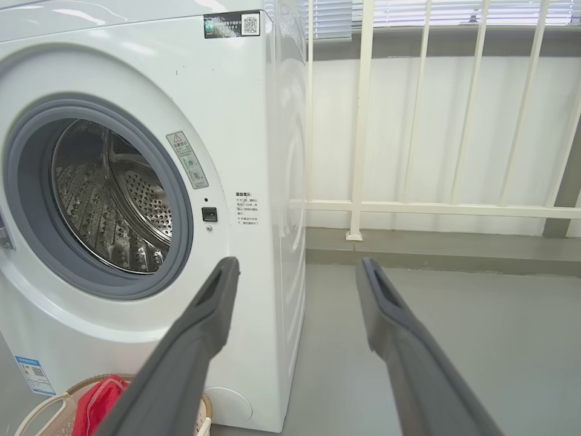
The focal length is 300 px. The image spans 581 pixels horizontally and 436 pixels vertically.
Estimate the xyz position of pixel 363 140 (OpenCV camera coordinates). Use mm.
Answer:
(286, -303, 1213)

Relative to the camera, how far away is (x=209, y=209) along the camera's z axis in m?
0.436

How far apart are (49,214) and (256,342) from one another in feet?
1.496

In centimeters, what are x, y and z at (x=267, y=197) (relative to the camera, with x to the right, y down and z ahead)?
(-3.2, -2.6, 39.8)

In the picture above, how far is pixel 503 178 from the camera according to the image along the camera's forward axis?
1267 millimetres

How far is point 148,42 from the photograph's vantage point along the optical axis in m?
0.367

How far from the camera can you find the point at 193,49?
36.2cm

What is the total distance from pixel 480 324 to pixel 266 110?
0.924m

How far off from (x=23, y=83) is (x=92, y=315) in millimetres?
395

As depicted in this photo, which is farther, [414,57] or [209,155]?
[414,57]

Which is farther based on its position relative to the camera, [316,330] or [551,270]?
[551,270]

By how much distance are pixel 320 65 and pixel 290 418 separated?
1.207m

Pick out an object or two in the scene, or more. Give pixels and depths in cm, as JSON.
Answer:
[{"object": "white railing", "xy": [445, 206], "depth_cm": 126.9}]

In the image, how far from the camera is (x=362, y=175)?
125.8cm

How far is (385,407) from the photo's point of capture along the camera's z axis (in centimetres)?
62.4

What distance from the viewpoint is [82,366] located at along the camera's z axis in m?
0.567

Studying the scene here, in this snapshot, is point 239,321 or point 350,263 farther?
point 350,263

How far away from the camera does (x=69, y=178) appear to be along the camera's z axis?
695 mm
